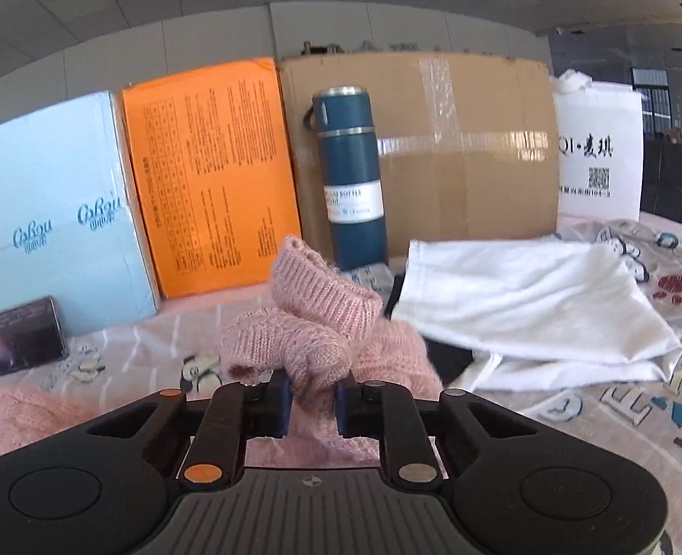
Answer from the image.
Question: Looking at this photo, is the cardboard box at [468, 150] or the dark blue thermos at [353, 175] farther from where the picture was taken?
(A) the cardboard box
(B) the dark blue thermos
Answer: A

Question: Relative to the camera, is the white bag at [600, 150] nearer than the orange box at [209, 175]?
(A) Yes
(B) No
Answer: B

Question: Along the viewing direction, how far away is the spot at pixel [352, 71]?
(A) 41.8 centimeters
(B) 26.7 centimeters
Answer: A

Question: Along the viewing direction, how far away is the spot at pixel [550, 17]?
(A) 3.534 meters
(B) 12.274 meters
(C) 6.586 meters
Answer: A

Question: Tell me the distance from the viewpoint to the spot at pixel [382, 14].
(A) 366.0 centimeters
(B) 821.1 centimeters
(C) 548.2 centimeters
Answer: A

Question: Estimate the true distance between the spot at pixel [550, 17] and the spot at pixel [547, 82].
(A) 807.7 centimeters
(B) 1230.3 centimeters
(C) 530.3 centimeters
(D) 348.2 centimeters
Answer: C

